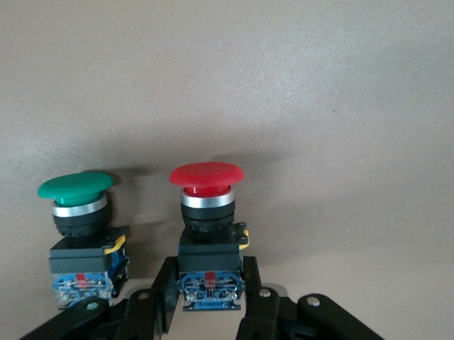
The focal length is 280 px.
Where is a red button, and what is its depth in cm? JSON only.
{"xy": [208, 178], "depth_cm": 13.8}
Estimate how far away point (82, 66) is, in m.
0.164
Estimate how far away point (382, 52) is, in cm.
16.2
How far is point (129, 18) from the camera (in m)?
0.159
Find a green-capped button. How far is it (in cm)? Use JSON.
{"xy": [76, 189], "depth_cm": 15.0}
